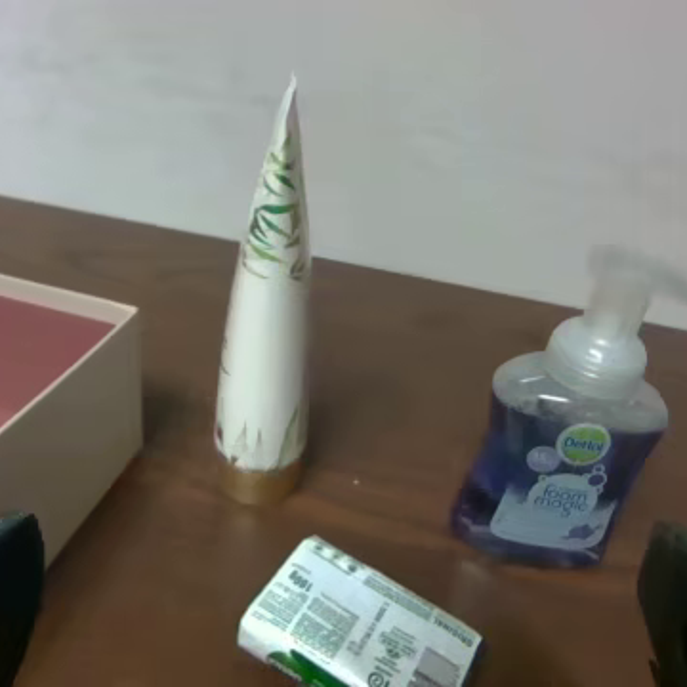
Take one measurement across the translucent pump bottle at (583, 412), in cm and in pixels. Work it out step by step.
Actual size ≈ 7.4 cm
Endpoints: (498, 370), (652, 446)
Size in the image = √((652 − 498)² + (446 − 370)²) = 172 px
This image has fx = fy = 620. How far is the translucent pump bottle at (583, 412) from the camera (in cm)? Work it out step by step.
Distance = focal length × actual size ÷ size in the image = 620 × 7.4 ÷ 172 = 26.7 cm
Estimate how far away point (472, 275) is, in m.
0.591
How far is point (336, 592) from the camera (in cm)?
25.6
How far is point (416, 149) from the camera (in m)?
0.544
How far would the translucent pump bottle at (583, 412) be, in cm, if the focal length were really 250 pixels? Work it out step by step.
Distance = focal length × actual size ÷ size in the image = 250 × 7.4 ÷ 172 = 10.8 cm
